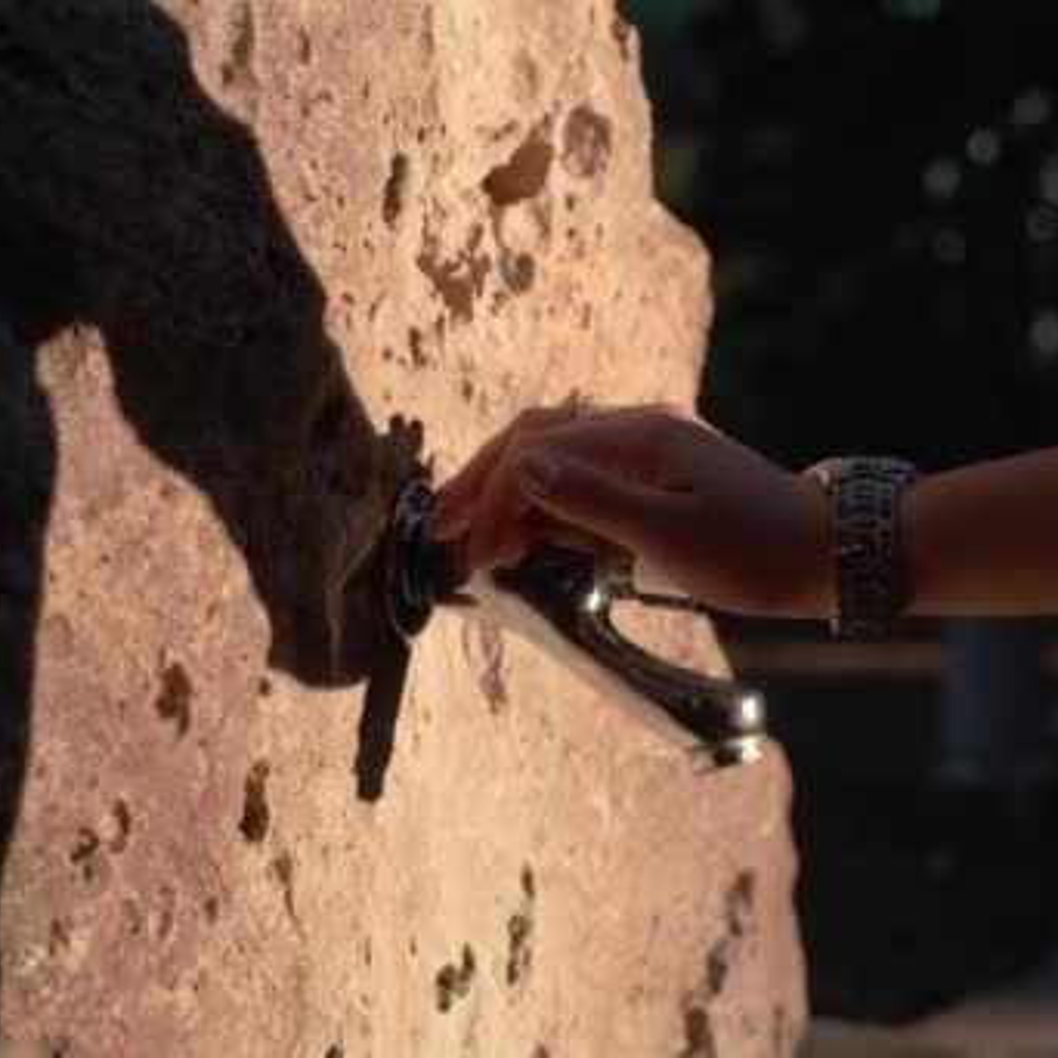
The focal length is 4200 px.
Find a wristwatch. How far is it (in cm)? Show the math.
Location: (867, 539)
Edge pixels: (861, 456), (870, 635)
Apparent span = √((870 - 861)² + (635 - 456)²) = 179 px
Physical span ≈ 5.8 cm
Distance = focal length · physical span / apparent span = 4200 · 5.8 / 179 = 136.1 cm
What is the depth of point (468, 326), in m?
1.598
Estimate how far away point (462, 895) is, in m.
1.591
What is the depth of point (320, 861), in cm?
145.3
